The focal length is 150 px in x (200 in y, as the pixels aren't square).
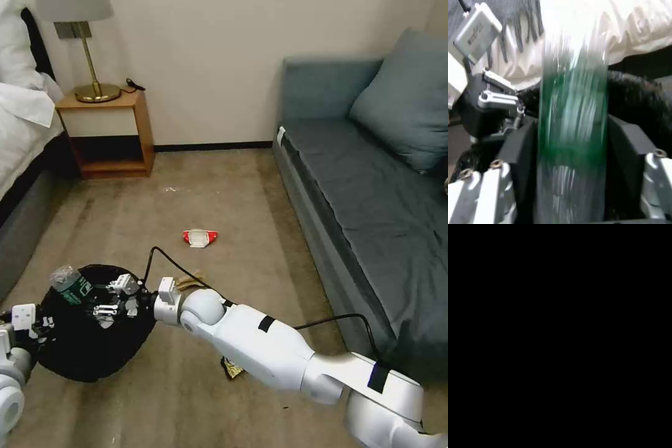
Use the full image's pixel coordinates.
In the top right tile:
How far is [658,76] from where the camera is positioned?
0.728 m

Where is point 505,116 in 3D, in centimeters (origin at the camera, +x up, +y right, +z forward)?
(-0.4, -6.6, 18.4)

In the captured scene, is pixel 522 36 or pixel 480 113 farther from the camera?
pixel 522 36

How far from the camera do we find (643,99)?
150 mm

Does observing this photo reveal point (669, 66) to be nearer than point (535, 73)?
No

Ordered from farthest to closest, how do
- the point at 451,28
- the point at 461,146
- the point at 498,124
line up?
the point at 461,146 > the point at 451,28 > the point at 498,124

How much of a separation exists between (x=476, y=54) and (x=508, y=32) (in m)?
0.344

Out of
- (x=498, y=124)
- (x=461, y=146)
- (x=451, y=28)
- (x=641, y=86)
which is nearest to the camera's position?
(x=641, y=86)

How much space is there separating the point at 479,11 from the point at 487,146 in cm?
10.7

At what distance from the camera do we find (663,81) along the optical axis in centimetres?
73.8

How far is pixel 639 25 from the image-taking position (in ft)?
1.900

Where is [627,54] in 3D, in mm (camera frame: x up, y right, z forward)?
(179, 280, 629)

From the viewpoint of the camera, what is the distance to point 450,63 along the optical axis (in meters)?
0.148

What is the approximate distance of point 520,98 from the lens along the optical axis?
0.679 feet

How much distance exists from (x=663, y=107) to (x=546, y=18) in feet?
1.390

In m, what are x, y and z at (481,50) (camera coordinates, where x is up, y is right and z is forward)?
(0.050, -0.085, 0.164)

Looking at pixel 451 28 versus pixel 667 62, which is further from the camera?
pixel 667 62

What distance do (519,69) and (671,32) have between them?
61.7 cm

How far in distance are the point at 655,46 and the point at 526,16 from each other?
525 mm

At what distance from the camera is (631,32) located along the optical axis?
57.9 centimetres

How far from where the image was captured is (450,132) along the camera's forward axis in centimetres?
64.6

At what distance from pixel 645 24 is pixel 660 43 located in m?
0.109

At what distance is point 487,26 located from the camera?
0.157m
